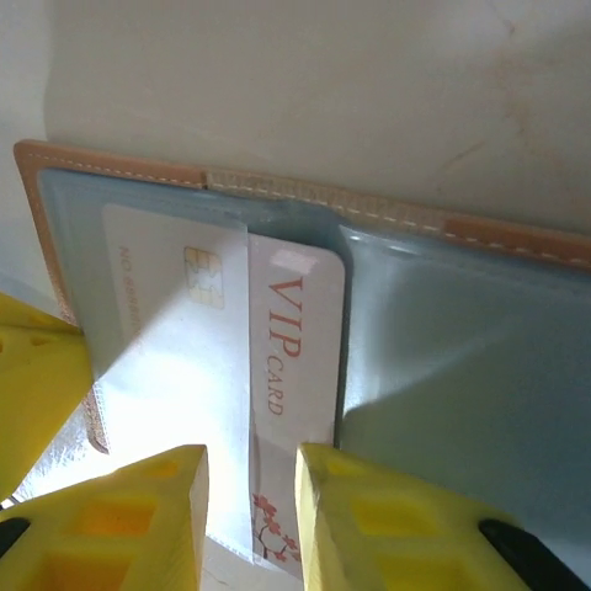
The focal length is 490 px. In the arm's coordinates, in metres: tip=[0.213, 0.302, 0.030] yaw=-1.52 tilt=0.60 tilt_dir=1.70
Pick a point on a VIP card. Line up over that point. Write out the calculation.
VIP card: at (292, 345)
Going straight down, the gripper lands at: (287, 428)
Gap right in the image ≈ 0.000 m
Gap up in the image ≈ 0.021 m
Image right, in the arm's axes = (cos(yaw), sin(yaw)) = (cos(-1.52), sin(-1.52)) = (0.051, -0.999)
Image up, in the arm's axes = (-sin(yaw), cos(yaw)) = (0.999, 0.051)
Move = gap right × image right + gap up × image up = 0.000 × (0.051, -0.999) + 0.021 × (0.999, 0.051) = (0.021, 0.001) m
New position = tip + move = (0.213, 0.302) + (0.021, 0.001) = (0.234, 0.303) m
Length of the move = √(0.021² + 0.001²) = 0.021 m
Lined up to begin with (within 0.02 m)? 0.021 ≥ 0.02, so no
